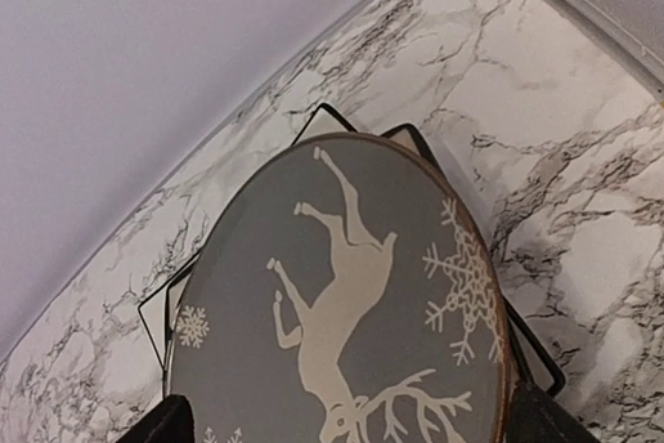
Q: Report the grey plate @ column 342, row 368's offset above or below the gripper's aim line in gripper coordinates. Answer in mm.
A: 49 down
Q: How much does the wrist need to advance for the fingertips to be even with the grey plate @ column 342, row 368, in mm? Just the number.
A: 61
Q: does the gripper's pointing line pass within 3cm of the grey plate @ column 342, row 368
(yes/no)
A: no
